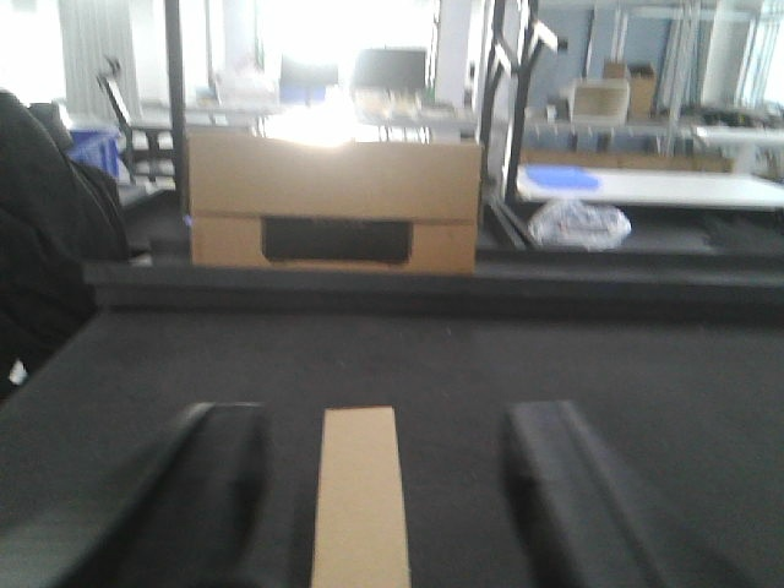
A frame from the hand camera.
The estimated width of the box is 197 millimetres.
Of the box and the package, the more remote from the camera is the box.
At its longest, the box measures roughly 456 millimetres.
